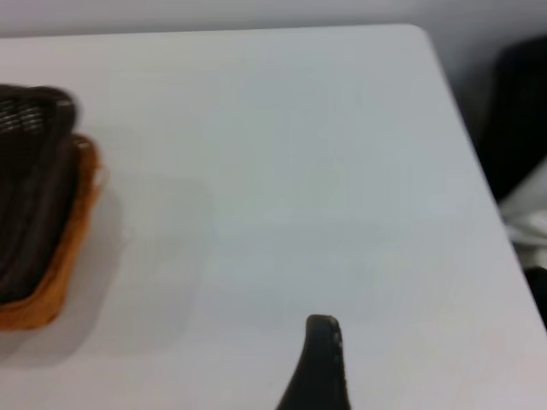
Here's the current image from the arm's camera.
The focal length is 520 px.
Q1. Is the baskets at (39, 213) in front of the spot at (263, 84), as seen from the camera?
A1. yep

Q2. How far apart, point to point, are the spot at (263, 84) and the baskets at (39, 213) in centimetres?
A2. 36.9 centimetres

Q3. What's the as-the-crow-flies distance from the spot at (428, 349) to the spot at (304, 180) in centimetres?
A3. 22.6 centimetres

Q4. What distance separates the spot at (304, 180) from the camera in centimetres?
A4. 59.9 centimetres

